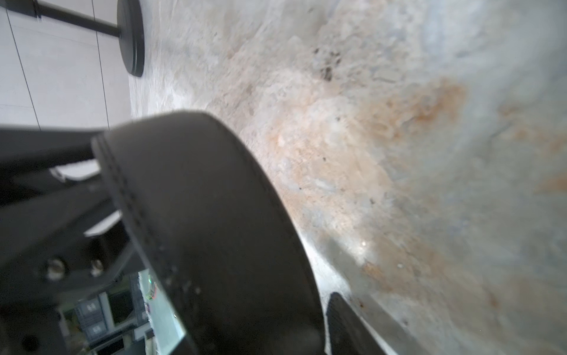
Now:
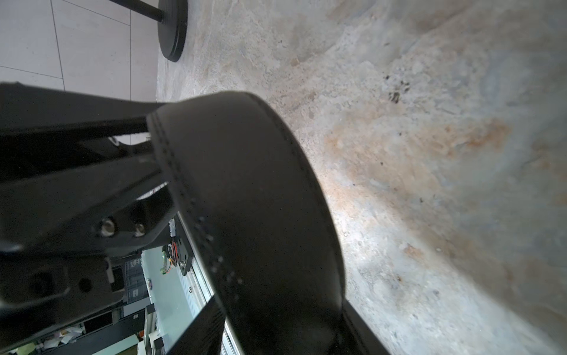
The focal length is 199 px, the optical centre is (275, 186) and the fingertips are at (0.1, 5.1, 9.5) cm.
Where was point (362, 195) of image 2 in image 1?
[310, 200]
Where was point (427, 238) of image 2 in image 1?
[385, 251]
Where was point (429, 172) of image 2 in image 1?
[376, 164]
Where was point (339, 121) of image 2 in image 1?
[277, 113]
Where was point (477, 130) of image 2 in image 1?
[425, 99]
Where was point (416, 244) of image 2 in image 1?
[374, 259]
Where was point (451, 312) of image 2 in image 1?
[426, 351]
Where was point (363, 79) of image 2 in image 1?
[293, 59]
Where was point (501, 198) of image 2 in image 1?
[467, 189]
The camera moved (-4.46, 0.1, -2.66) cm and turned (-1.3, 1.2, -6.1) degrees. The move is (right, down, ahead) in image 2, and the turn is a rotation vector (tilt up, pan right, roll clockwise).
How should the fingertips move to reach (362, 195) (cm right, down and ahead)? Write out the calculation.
Match in image 1: (310, 200)
Lens distortion: small
With the camera's turn undone = (310, 200) rotated by (1.3, -1.2, 6.1) degrees = (304, 199)
Disparity in x = 304 - 362 = -58 px
Pixels from centre = 304 - 275 = 29 px
Depth = (focal length × move right - pixels from centre × move ahead) / disparity = (199 × (-4.46) - 29 × (-2.66)) / (-58) = (-887.54 - (-77.14)) / (-58) = -810.4 / (-58) = 14.0 cm
Right of the camera = (x - centre x) × depth / focal length = (362 - 275) × 14.0 / 199 = 6.1 cm
Down from the camera = (y - centre y) × depth / focal length = (195 - 186) × 14.0 / 199 = 0.6 cm
Offset = (right, down, depth) - fingertips = (6.1, 0.6, 14.0) - (0.1, 5.1, 9.5) = (6.0, -4.5, 4.5) cm
Between the fingers? no
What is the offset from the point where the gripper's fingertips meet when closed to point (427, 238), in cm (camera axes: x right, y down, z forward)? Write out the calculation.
Match in image 1: (385, 251)
Lens distortion: small
With the camera's turn undone = (385, 251) rotated by (1.3, -1.2, 6.1) degrees = (372, 256)
Disparity in x = 372 - 427 = -55 px
Pixels from centre = 372 - 275 = 97 px
Depth = (focal length × move right - pixels from centre × move ahead) / disparity = (199 × (-4.46) - 97 × (-2.66)) / (-55) = (-887.54 - (-258.02)) / (-55) = -629.52 / (-55) = 11.4 cm
Right of the camera ≈ 8.7 cm
Down from the camera ≈ 2.8 cm
Offset = (right, down, depth) - fingertips = (8.7, 2.8, 11.4) - (0.1, 5.1, 9.5) = (8.6, -2.3, 1.9) cm
Between the fingers? no
